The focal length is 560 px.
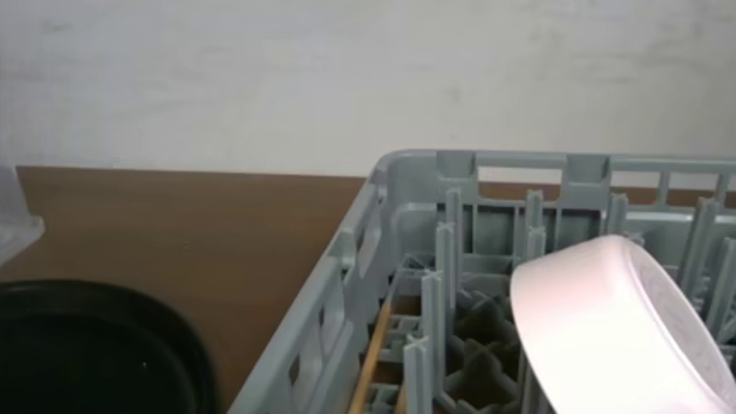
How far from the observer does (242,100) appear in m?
0.654

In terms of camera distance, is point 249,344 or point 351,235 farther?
point 249,344

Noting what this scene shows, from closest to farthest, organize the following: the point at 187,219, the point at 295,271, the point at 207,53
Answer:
1. the point at 295,271
2. the point at 187,219
3. the point at 207,53

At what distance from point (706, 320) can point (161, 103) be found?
605mm

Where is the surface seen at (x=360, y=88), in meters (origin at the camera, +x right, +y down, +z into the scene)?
(-0.007, -0.128, 0.614)

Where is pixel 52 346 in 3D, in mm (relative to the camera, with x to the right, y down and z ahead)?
(-225, 100, 404)

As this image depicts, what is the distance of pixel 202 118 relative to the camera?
67.5cm

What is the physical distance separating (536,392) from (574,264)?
0.191ft

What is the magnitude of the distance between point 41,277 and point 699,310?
0.528 meters

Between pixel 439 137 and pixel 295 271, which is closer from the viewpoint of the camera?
pixel 295 271

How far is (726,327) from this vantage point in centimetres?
32.6

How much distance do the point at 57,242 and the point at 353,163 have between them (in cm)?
31.4

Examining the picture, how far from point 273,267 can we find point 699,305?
333mm

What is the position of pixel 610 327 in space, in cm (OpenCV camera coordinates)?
(9.5, 4.7, 20.8)

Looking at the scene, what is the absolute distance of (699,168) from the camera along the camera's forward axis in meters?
0.380

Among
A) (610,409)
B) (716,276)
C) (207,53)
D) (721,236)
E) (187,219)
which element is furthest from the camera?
(207,53)

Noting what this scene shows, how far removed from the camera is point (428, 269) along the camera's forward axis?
0.431 meters

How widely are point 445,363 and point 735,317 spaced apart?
19.2 cm

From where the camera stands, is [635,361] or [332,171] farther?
[332,171]

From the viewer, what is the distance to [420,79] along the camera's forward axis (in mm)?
594

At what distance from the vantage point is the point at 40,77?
0.705m

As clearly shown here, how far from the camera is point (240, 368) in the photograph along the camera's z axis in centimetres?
37.2

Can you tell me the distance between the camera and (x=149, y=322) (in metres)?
0.397
